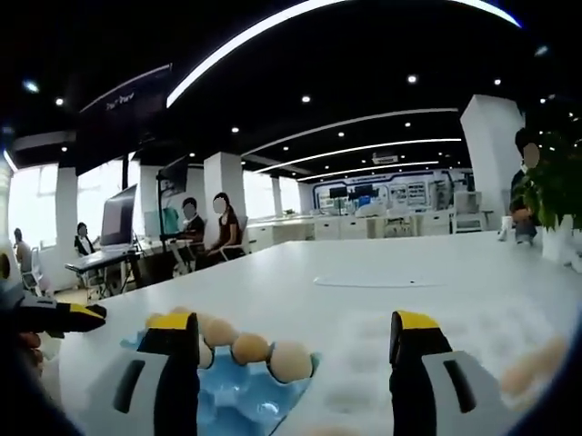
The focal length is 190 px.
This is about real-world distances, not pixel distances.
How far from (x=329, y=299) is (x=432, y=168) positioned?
6.826 m

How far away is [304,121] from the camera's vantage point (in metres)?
3.644

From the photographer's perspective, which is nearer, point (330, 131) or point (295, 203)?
point (330, 131)

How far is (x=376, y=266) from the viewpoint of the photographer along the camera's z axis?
1.708ft

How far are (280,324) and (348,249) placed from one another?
57.4 cm

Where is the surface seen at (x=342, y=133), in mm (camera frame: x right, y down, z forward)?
(1227, -2341, 4402)

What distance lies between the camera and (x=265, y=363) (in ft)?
0.499

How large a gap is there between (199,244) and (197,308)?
2372 millimetres

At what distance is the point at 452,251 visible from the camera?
0.501 m

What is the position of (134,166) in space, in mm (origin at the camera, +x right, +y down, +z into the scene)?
(-3923, -1451, 3330)

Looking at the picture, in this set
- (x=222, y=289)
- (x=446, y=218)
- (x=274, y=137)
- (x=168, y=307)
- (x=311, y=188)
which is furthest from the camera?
(x=311, y=188)

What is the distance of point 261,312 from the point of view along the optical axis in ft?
1.124

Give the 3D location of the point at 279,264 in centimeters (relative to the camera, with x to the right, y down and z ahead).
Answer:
(-5.2, 14.1, 68.3)

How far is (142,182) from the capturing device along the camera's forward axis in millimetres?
3582

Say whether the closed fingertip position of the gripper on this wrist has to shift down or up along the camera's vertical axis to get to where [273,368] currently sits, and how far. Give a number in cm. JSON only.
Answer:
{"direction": "down", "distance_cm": 8.2}

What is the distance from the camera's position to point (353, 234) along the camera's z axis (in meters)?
2.642

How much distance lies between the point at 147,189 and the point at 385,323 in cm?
525.2

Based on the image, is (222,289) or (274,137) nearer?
(222,289)

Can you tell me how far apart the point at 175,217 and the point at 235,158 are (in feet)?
12.090

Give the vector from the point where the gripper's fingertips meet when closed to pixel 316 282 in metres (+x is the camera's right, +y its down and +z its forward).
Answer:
(0.047, 0.088, 0.346)

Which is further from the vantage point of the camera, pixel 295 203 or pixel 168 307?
pixel 295 203

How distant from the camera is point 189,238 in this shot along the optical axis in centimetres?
220.7

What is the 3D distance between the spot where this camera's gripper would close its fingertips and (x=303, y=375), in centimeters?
8.6

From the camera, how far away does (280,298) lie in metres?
0.400

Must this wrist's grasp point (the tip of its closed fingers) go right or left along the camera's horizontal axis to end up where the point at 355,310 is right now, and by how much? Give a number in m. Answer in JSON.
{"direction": "right", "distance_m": 0.097}

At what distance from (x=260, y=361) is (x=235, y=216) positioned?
2319 millimetres

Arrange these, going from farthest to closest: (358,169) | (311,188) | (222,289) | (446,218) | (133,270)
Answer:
1. (311,188)
2. (358,169)
3. (446,218)
4. (133,270)
5. (222,289)
